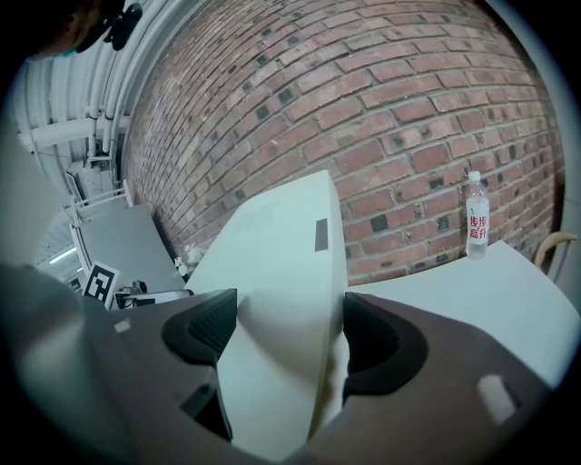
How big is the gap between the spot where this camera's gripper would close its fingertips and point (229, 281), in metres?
0.048

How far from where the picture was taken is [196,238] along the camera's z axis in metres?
0.654

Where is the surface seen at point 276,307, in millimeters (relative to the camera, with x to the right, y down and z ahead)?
(-9, 52, 82)

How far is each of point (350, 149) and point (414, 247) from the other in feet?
1.030

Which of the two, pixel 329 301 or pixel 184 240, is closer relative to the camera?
pixel 329 301

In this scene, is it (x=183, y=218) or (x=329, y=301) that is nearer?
(x=329, y=301)

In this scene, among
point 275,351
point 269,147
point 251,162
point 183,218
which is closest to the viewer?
point 275,351

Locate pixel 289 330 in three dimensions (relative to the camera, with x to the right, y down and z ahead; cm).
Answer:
(0.0, 6.0, 6.9)

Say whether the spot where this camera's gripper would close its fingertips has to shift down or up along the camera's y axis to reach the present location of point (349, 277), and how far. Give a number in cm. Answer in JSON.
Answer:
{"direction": "down", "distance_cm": 10.7}

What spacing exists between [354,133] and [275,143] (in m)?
0.207

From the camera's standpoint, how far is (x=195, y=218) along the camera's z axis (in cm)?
59.9

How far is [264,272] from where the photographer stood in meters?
0.104

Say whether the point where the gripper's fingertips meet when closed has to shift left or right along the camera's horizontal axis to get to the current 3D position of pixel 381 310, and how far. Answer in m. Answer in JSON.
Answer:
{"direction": "right", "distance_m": 0.052}

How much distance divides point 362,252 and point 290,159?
329 millimetres

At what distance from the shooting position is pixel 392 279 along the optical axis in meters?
0.333

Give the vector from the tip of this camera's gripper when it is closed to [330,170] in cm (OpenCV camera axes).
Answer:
(11.0, -19.7, 21.4)

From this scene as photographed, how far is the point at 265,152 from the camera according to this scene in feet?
1.193

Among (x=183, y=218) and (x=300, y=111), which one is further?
(x=183, y=218)

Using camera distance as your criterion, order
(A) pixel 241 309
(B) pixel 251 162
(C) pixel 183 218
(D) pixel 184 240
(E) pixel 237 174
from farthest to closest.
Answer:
(D) pixel 184 240 → (C) pixel 183 218 → (E) pixel 237 174 → (B) pixel 251 162 → (A) pixel 241 309

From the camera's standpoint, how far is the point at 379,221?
1.046ft

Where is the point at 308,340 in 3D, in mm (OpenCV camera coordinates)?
(10, 60, 60)

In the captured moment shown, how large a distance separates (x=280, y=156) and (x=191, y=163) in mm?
431

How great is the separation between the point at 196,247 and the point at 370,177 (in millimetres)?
692

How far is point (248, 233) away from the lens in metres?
0.143

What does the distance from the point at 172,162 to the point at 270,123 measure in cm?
59.8

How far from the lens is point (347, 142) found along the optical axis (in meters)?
0.283

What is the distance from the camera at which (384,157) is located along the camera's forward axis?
263 millimetres
